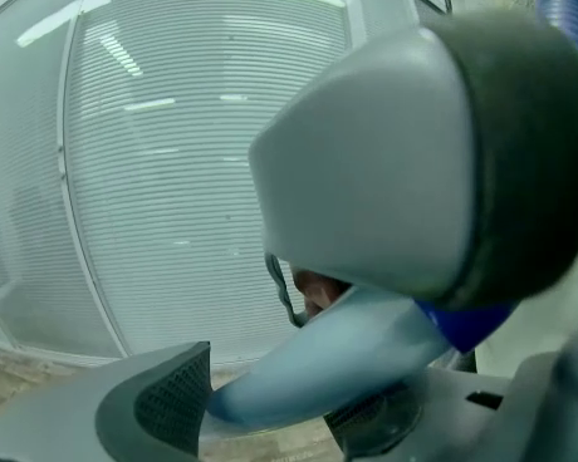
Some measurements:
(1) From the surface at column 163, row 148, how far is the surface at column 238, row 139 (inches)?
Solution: about 11.1 inches
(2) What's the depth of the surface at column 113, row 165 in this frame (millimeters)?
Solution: about 536 millimeters
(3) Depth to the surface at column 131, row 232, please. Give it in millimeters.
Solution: about 621 millimeters
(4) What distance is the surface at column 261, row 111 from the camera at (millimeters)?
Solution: about 666 millimeters
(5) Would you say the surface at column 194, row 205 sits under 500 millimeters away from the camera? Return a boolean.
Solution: false
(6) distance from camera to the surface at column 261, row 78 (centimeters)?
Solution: about 63.1 centimeters
